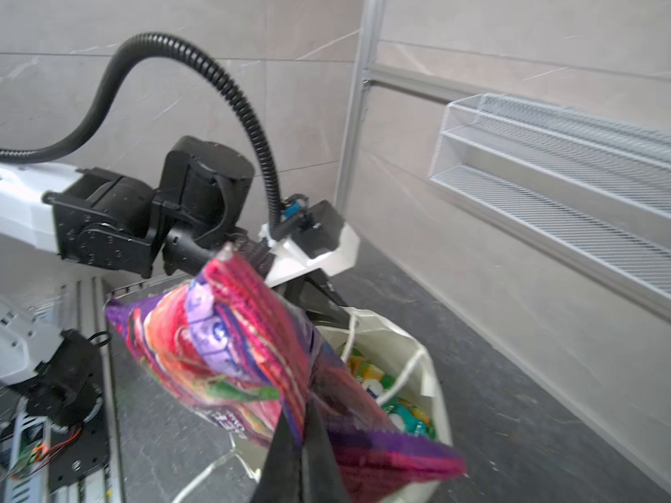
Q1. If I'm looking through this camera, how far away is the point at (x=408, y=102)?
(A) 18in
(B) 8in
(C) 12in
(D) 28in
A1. D

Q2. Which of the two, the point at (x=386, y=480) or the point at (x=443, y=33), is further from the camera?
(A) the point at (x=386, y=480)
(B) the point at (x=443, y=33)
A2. B

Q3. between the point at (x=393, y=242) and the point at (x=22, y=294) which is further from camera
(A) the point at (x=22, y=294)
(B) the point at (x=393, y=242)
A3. B

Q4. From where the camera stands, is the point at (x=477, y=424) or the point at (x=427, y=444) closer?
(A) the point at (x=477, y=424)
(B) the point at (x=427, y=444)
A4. B

